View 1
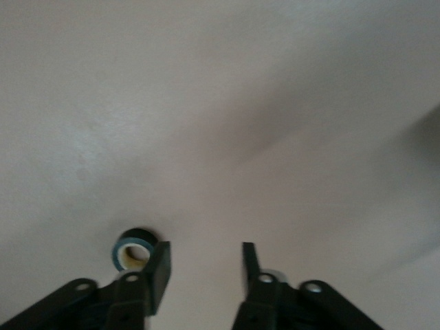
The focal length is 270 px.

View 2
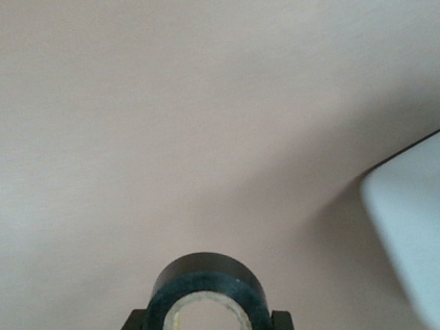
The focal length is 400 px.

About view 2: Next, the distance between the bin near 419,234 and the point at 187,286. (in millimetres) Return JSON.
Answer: {"value_mm": 149}
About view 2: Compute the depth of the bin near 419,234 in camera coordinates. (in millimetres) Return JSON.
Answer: {"value_mm": 220}
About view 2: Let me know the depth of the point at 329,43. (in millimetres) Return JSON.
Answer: {"value_mm": 292}
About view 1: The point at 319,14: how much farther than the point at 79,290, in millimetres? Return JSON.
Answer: {"value_mm": 134}
